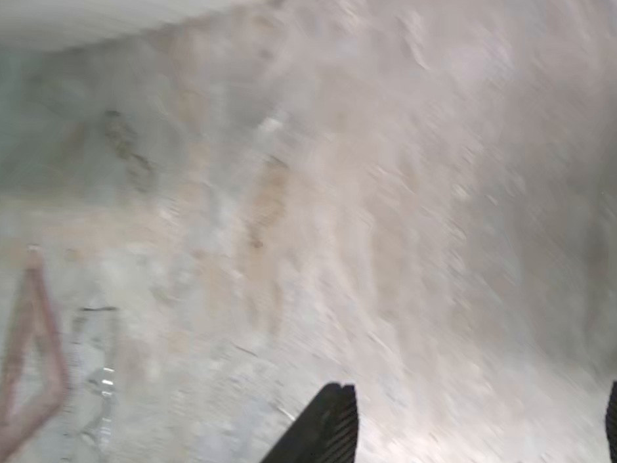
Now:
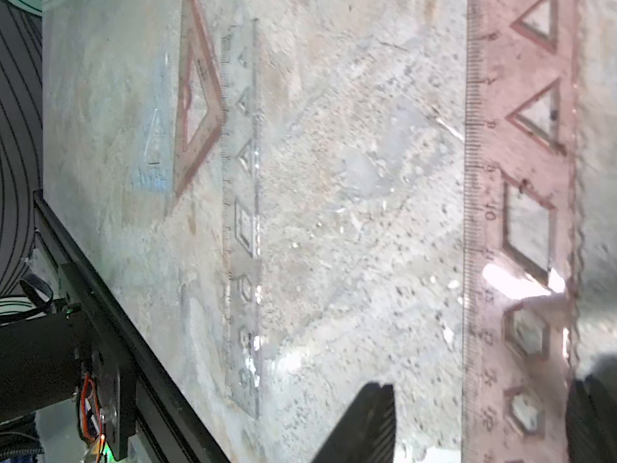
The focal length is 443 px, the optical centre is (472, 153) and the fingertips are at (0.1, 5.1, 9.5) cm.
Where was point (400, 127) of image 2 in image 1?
[250, 411]
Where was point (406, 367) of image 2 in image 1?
out of view
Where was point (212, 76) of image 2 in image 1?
[55, 352]
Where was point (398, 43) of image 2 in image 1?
[249, 349]
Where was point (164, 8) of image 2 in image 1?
out of view
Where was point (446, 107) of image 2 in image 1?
[286, 399]
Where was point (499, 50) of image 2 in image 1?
[323, 365]
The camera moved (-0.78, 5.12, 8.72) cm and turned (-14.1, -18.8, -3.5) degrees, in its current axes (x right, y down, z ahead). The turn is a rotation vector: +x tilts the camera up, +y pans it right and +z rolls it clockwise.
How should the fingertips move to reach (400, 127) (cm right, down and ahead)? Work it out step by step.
Same point in image 1: (250, 411)
Lens distortion: small, but non-square pixels can throw off triangulation
Depth by eye: about 12.7 cm
Right of the camera = (x - centre x) * depth / focal length = (400 - 472) * 12.7 / 443 = -2.1 cm
Down from the camera = (y - centre y) * depth / focal length = (127 - 153) * 12.7 / 443 = -0.7 cm
Offset = (right, down, depth) - fingertips = (-2.1, -0.7, 12.7) - (0.1, 5.1, 9.5) = (-2.2, -5.8, 3.2) cm
Would closing now pinch that exact spot? no
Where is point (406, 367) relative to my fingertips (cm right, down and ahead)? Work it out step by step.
Same point in image 1: out of view, so can't triangulate
Depth by eye: about 12.9 cm
Right of the camera: about -1.9 cm
Down from the camera: about 5.8 cm
Offset = (right, down, depth) - fingertips = (-1.9, 5.8, 12.9) - (0.1, 5.1, 9.5) = (-2.0, 0.7, 3.4) cm
Would closing now pinch that exact spot? no
